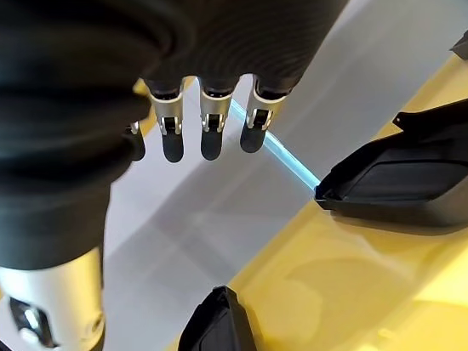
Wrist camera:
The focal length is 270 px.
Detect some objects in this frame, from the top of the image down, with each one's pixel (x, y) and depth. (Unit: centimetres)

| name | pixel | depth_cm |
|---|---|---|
| black plastic part | [252, 139] | 17.0 |
| black plastic part | [211, 141] | 18.0 |
| black plastic part | [139, 146] | 17.4 |
| black plastic part | [173, 147] | 18.3 |

